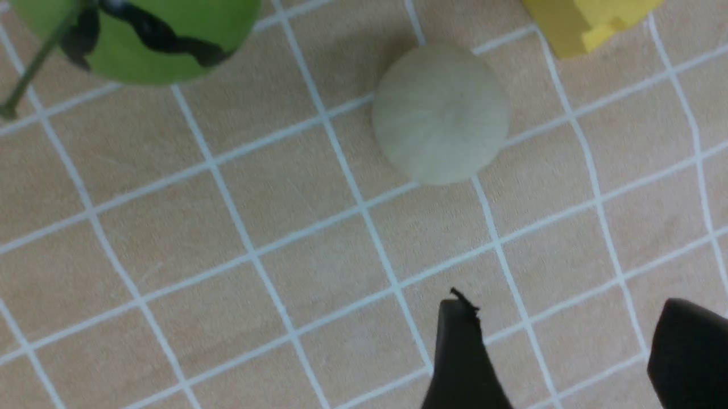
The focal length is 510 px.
Operator: Jaw opening for the bun, in cm? No need to be exact. Leave out the unit.
Robot: 6
Operator: Seen from the camera, which is farther off, the green striped melon ball or the bun?
Robot: bun
